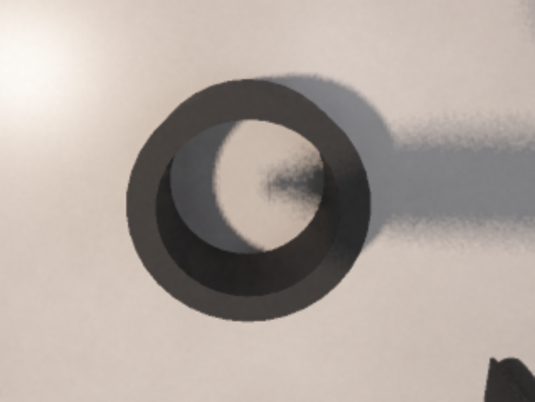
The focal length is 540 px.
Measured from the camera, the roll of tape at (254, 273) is 25 centimeters away.
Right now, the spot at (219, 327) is 17 centimeters from the gripper tips.
